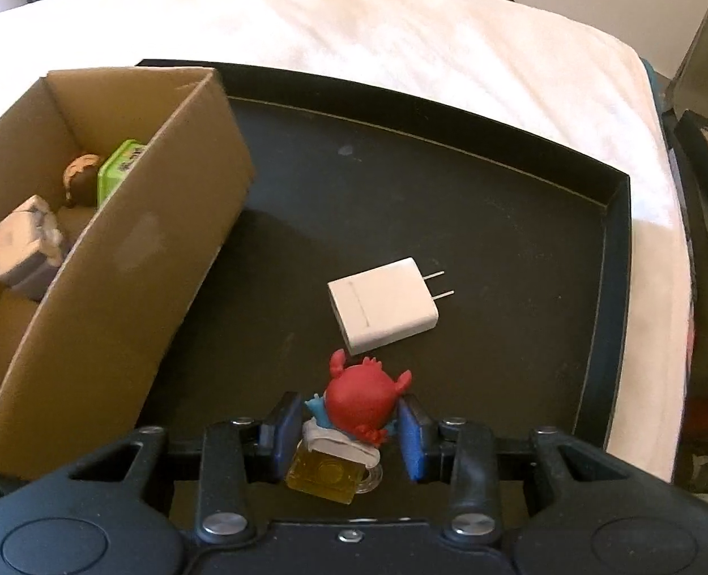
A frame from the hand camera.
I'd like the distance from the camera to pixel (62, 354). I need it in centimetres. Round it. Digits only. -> 12
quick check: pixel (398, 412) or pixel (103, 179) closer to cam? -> pixel (398, 412)
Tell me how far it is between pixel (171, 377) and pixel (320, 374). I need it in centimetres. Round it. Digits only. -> 8
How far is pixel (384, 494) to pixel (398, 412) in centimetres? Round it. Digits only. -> 8
